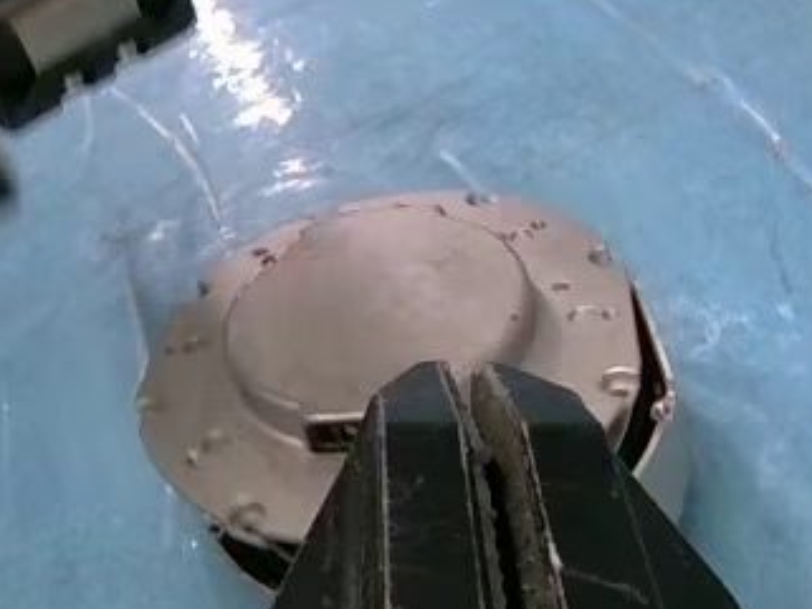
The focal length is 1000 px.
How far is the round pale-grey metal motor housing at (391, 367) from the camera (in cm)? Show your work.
True span ≈ 9.1 cm
Edges: (143, 387), (658, 346)
Apparent span = sqrt((658 - 143)^2 + (387 - 346)^2) = 517 px
Depth = focal length * true span / apparent span = 1000 * 9.1 / 517 = 17.6 cm
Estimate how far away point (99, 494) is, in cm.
23.1
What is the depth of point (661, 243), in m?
0.23
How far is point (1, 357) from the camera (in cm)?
28.4
